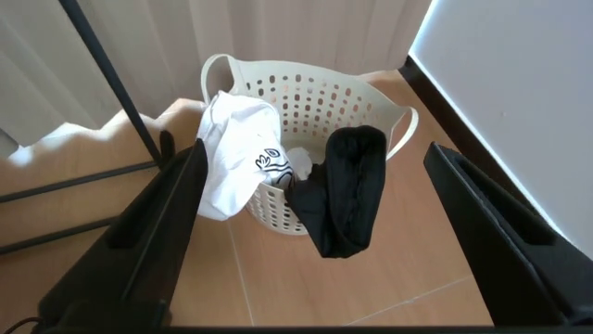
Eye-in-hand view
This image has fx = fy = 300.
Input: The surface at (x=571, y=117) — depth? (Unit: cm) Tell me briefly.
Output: Around 72.0 cm.
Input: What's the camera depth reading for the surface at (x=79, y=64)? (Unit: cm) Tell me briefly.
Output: Around 82.1 cm.
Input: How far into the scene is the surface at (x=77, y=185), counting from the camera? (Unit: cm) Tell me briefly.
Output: Around 89.8 cm.
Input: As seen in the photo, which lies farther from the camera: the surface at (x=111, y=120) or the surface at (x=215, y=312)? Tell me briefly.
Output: It's the surface at (x=111, y=120).
